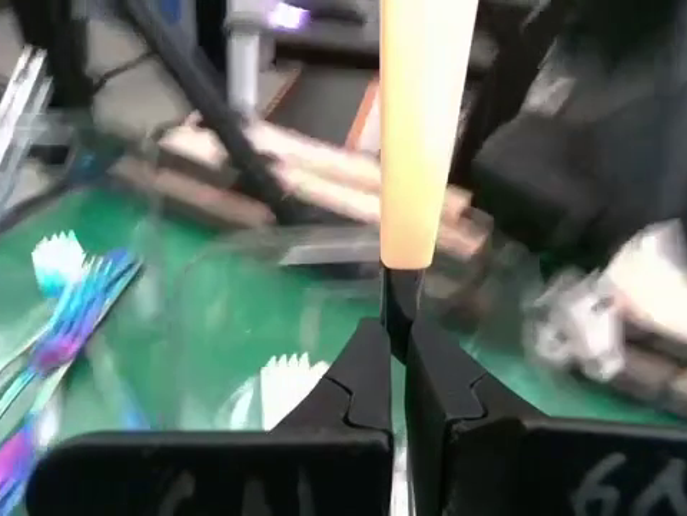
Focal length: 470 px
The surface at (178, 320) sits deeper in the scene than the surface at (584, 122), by 16.8 centimetres.
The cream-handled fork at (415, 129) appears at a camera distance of 8.4 centimetres.
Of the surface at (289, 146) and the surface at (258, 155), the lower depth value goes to the surface at (258, 155).
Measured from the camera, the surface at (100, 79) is 34.6 centimetres away.
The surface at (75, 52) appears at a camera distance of 31.7 centimetres.
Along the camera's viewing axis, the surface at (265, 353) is 29.2 centimetres out.
